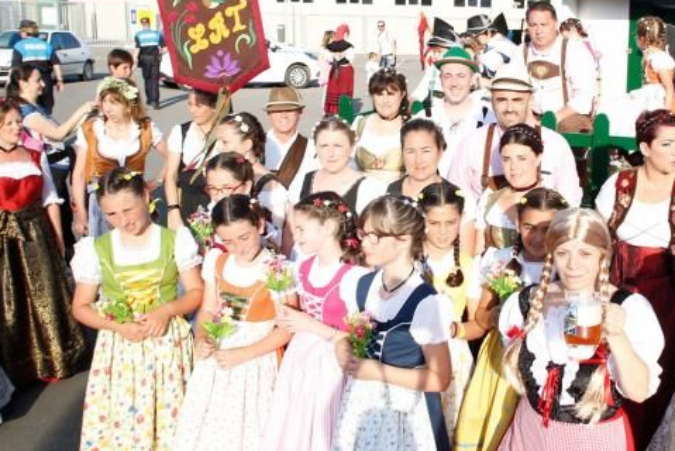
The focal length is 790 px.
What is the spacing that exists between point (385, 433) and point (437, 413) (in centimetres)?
22

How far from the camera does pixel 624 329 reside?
8.12 ft

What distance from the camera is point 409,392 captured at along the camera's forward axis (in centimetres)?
310

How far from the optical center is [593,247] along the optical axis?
7.85 feet

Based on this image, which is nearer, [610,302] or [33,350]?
[610,302]

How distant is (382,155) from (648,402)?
6.91 ft

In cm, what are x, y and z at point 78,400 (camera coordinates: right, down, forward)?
(-159, 110, 532)

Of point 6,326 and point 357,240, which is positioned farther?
point 6,326

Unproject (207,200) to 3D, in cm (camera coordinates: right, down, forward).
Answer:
(-81, -16, 527)

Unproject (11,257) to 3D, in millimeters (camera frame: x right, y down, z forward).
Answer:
(-1957, 190, 5247)

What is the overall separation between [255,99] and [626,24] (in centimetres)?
1082

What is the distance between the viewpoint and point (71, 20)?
46.7 meters

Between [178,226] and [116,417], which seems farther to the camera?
[178,226]

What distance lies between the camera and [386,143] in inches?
188

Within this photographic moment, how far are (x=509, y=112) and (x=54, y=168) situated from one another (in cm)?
405

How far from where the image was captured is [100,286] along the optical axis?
12.6 ft

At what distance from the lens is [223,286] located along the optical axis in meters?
3.65

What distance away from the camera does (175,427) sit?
3.80 meters

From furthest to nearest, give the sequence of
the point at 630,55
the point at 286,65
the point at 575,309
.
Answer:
1. the point at 286,65
2. the point at 630,55
3. the point at 575,309

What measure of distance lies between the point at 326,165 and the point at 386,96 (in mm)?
682

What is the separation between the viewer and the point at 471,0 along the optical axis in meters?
46.0

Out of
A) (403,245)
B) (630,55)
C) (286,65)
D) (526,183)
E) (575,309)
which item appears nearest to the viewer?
(575,309)

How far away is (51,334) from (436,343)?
3294 mm
